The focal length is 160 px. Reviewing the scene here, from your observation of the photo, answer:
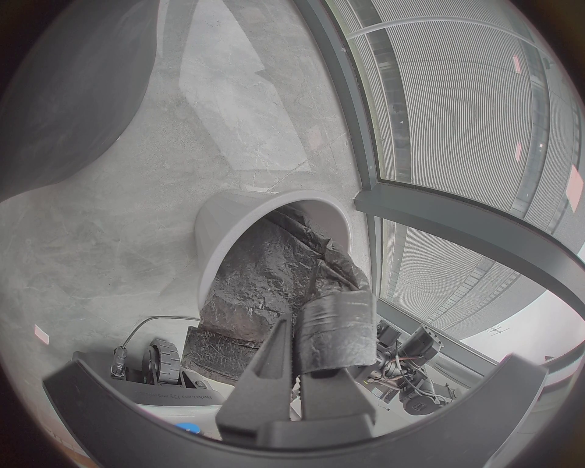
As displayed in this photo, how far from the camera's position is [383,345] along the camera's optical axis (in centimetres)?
19.6

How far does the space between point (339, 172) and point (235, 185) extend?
37.2 centimetres

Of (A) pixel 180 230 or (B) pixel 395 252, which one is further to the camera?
(B) pixel 395 252

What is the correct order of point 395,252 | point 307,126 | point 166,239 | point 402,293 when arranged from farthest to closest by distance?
point 402,293, point 395,252, point 307,126, point 166,239

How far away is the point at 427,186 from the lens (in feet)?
1.57

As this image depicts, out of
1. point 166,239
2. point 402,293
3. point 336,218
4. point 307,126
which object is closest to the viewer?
point 336,218

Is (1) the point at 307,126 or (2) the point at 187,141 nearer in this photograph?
(2) the point at 187,141

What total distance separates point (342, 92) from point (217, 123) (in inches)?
16.00

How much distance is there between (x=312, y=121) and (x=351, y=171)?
0.866 ft

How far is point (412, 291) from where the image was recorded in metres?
1.04

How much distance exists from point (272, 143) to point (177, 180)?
22.5 cm

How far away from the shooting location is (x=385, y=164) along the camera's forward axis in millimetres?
563

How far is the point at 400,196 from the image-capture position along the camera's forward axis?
0.53 metres

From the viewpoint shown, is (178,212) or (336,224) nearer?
(336,224)

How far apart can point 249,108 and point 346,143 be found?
36.5 centimetres

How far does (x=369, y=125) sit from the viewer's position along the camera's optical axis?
0.47m

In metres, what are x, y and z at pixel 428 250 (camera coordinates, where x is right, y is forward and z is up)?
(0.721, 0.670, -0.085)

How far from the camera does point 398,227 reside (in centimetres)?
74.7

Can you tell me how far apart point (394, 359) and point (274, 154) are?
1.577 ft

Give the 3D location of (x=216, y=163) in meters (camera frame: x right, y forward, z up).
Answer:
(-0.156, 0.288, 0.146)

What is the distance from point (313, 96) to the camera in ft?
1.15

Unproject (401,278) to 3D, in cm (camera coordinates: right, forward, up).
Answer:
(83.9, 104.3, -33.5)

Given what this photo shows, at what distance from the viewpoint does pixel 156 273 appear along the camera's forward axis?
0.28 meters
